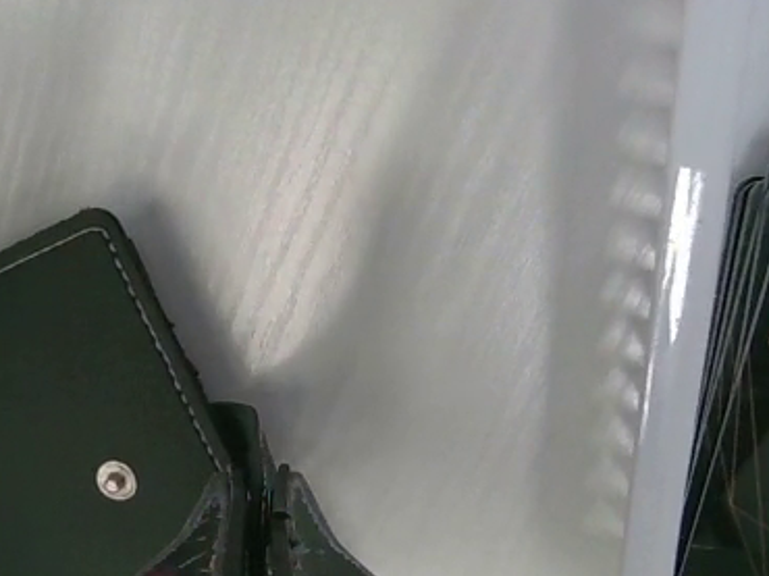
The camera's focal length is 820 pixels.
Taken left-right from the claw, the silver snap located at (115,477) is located 3 centimetres left.
